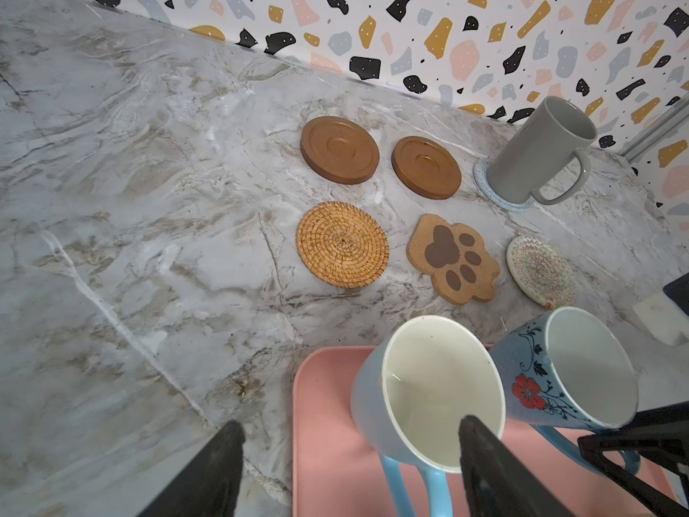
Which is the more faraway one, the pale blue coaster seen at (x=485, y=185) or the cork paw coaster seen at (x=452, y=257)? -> the pale blue coaster
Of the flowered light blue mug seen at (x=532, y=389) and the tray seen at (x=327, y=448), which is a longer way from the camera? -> the tray
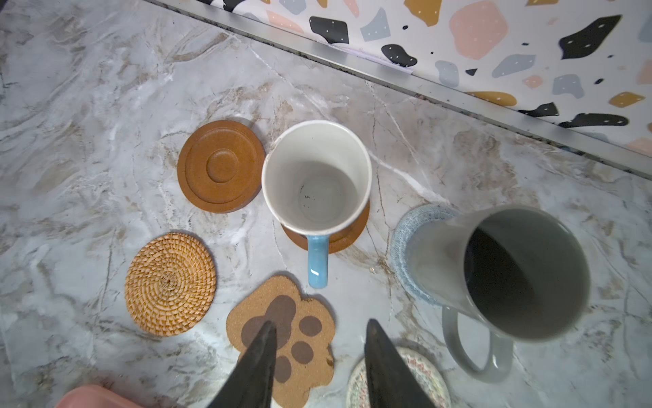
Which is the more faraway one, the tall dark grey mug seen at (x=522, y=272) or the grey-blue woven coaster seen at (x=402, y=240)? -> the grey-blue woven coaster
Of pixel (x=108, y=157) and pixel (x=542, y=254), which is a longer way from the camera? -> pixel (x=108, y=157)
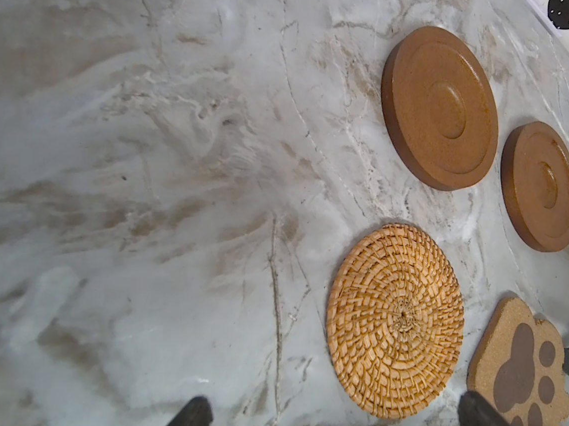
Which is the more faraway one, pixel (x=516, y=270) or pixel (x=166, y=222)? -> pixel (x=516, y=270)
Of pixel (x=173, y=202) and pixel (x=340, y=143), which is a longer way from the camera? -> pixel (x=340, y=143)
